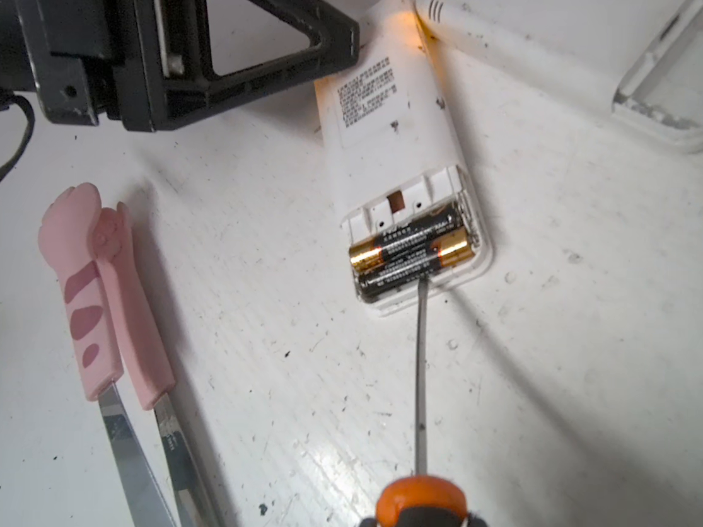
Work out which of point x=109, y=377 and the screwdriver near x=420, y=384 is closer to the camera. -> The screwdriver near x=420, y=384.
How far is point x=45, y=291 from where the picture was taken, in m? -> Approx. 0.314 meters.
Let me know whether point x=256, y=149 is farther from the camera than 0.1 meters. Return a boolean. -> True
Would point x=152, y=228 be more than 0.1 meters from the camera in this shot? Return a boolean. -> True
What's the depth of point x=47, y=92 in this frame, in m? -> Approx. 0.147 meters.
